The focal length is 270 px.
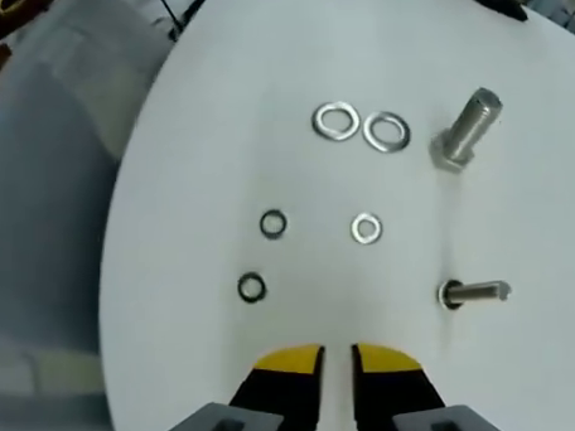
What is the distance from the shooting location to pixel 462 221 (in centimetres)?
15.2

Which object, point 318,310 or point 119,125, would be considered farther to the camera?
point 119,125

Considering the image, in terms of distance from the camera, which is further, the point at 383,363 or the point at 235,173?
the point at 235,173

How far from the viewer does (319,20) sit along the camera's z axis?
0.235 metres

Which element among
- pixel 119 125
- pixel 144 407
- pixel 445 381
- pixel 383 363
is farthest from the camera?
pixel 119 125

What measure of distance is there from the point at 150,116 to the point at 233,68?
0.091 meters

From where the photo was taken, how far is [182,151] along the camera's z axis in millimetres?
201

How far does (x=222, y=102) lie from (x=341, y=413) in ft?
0.809

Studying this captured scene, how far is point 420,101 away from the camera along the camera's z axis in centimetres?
18.5

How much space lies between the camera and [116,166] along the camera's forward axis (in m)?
0.222

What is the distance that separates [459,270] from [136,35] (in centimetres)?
38.0

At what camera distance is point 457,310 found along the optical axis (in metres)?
0.136

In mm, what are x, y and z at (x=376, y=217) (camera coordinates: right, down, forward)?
(56, 1, 162)

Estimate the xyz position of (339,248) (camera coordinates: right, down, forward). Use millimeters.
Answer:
(32, 20, 159)

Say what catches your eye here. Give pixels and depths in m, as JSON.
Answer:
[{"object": "small silver upright bolt", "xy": [476, 293], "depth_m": 0.107}, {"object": "large silver upright bolt", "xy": [465, 129], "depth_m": 0.129}]

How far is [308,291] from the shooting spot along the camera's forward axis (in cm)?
15.4

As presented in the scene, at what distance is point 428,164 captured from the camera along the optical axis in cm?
16.8

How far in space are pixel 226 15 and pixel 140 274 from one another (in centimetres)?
30.7
